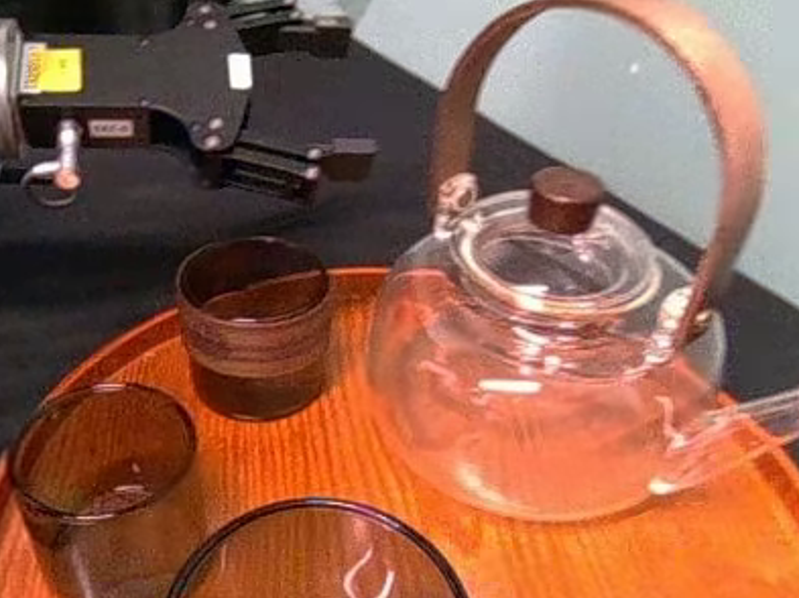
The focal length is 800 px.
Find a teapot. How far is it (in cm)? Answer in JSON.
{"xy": [543, 350], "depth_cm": 28.9}
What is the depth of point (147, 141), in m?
0.35
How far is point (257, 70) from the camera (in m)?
0.72
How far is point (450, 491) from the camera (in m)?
0.32
